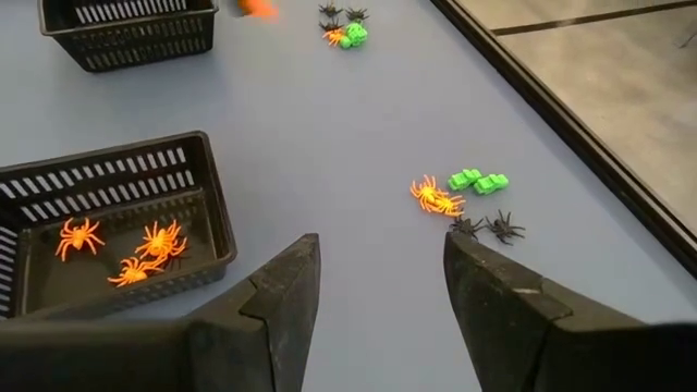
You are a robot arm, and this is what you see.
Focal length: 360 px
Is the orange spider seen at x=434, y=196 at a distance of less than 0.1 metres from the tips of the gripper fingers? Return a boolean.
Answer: false
